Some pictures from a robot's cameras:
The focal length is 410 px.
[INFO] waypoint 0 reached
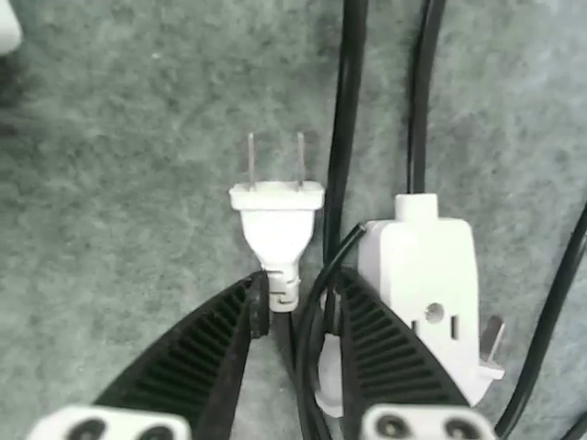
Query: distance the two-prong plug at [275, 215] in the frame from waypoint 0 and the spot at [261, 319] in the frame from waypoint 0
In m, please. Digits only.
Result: 0.029
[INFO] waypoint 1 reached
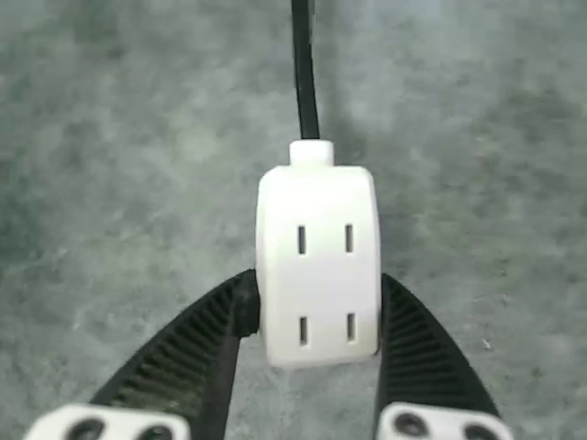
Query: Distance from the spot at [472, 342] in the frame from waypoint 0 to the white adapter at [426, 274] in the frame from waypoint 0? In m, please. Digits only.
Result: 0.025
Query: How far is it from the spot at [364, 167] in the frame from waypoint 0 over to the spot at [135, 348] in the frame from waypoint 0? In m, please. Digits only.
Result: 0.091
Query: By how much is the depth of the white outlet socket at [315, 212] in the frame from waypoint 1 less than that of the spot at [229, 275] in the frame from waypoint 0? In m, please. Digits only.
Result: 0.023
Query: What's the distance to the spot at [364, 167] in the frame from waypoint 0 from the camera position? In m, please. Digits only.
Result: 0.126
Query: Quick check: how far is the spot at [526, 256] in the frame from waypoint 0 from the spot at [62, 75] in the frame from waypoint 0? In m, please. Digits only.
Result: 0.154
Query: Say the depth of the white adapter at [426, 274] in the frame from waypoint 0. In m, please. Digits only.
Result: 0.116
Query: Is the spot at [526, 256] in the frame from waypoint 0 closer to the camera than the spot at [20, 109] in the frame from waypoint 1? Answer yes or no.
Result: no
